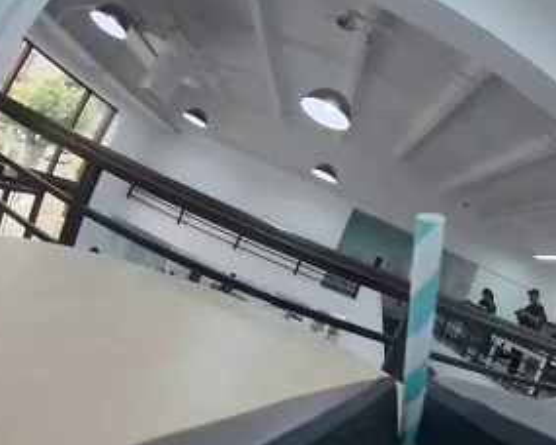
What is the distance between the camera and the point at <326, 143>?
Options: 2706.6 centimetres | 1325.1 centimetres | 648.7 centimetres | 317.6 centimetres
648.7 centimetres
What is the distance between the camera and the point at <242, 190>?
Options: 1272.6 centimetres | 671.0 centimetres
671.0 centimetres
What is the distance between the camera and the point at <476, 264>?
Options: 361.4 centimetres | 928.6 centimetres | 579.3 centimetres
579.3 centimetres
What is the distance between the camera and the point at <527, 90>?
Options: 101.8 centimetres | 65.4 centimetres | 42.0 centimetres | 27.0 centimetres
101.8 centimetres
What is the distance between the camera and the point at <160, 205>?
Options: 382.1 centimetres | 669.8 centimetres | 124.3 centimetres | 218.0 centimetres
669.8 centimetres
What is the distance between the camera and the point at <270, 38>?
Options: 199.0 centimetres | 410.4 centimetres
410.4 centimetres
